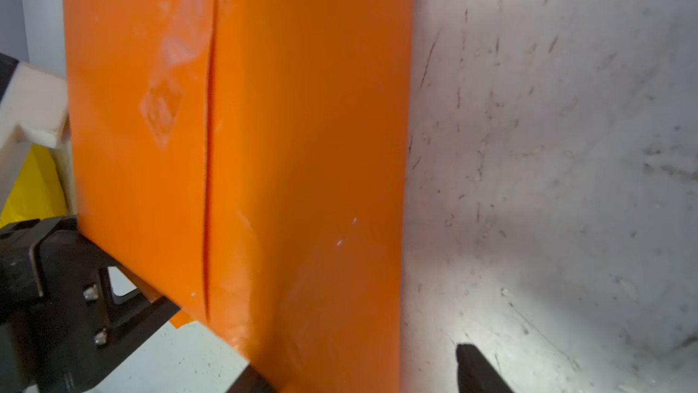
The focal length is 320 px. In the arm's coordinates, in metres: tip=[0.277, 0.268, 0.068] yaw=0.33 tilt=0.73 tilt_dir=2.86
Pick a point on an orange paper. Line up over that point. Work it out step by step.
Orange paper: at (236, 19)
Going straight down, the gripper lands at: (359, 362)
Error right in the picture ≈ -0.007 m
Error up in the picture ≈ 0.084 m
Picture right, in the arm's axes = (cos(yaw), sin(yaw)) = (cos(0.33), sin(0.33)) = (0.946, 0.324)
Picture up, in the arm's axes = (-sin(yaw), cos(yaw)) = (-0.324, 0.946)
Move = error right × picture right + error up × picture up = -0.007 × (0.946, 0.324) + 0.084 × (-0.324, 0.946) = (-0.034, 0.077) m
Goal = tip + move = (0.277, 0.268) + (-0.034, 0.077) = (0.243, 0.345) m
Length of the move = √((-0.034)² + 0.077²) = 0.084 m
Lined up already (within 0.02 m)? 0.084 ≥ 0.02, so no
